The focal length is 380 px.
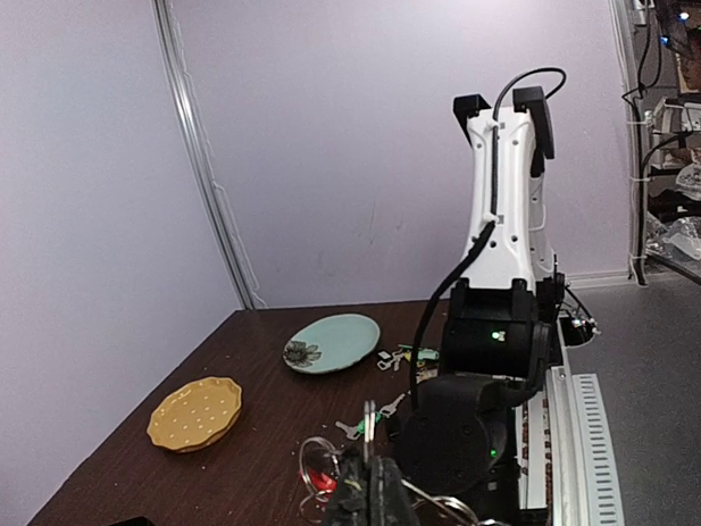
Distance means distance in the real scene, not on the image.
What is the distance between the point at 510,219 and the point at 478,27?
0.554 metres

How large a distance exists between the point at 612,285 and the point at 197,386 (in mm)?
882

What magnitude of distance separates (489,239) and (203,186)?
868mm

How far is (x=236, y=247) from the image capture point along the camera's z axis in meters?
1.040

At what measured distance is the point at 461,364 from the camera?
0.917ft

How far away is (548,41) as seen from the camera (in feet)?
1.924

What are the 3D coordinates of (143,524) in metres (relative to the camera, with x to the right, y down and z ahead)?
(-0.261, 0.318, 0.349)

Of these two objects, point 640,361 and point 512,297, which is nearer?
point 512,297

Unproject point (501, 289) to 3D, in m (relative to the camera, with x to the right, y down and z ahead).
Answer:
(0.116, 0.020, 0.277)

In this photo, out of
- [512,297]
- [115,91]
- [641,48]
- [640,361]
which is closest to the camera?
[512,297]

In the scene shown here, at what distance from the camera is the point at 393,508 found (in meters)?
0.064

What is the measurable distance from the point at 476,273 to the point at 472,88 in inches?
21.48

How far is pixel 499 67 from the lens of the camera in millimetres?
645

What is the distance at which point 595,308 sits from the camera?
62.6cm

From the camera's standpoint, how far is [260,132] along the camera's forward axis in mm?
879

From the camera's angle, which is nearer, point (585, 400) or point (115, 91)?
point (585, 400)

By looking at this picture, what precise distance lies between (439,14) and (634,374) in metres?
0.733

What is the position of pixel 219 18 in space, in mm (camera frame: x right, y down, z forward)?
(-329, -607, 784)

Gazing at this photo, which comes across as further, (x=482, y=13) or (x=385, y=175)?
(x=385, y=175)

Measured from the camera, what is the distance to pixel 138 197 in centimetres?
78.1

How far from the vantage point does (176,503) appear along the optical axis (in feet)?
1.452

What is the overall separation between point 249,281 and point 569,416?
34.98 inches

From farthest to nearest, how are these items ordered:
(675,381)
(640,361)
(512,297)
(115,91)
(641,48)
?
(115,91) → (641,48) → (640,361) → (675,381) → (512,297)
